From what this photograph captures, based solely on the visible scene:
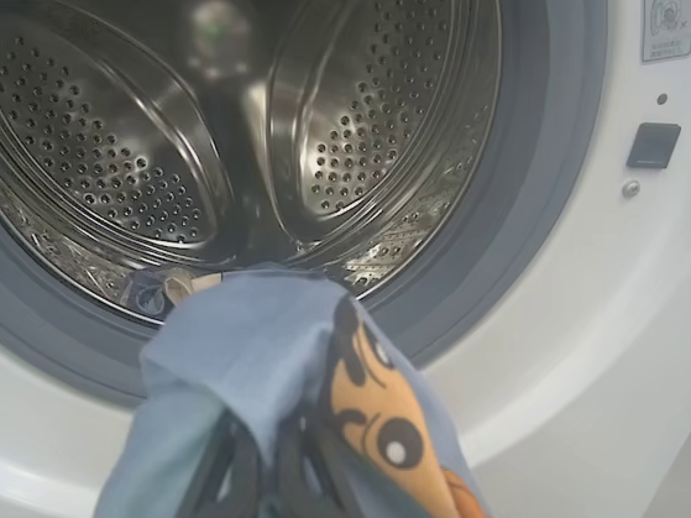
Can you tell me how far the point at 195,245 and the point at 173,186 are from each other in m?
0.070

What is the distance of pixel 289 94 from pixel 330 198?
12.5cm

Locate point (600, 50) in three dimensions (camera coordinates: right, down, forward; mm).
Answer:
(113, -92, 296)

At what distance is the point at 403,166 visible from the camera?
698mm

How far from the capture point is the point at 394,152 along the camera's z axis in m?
0.698

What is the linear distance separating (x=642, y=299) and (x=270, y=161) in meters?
0.409

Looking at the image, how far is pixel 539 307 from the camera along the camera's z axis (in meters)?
0.354

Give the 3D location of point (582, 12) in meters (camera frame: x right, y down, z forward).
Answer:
(0.101, -0.104, 0.286)

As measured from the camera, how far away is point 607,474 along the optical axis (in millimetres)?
407

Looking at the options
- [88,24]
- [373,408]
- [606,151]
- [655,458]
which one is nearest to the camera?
[373,408]

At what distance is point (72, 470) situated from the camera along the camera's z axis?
1.091 feet

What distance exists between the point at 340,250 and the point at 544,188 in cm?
39.9

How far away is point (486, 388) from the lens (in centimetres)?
37.0

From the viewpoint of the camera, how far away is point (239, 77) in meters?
0.607

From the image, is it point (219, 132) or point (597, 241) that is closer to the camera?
point (597, 241)

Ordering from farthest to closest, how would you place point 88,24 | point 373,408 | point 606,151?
point 88,24, point 606,151, point 373,408

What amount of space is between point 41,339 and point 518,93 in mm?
268

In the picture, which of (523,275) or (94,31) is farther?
(94,31)

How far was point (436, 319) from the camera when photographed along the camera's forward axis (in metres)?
0.342

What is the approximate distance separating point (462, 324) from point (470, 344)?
1.8 centimetres

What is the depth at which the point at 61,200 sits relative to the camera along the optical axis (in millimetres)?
625

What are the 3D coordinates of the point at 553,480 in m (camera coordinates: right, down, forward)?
(0.138, 0.146, 0.397)
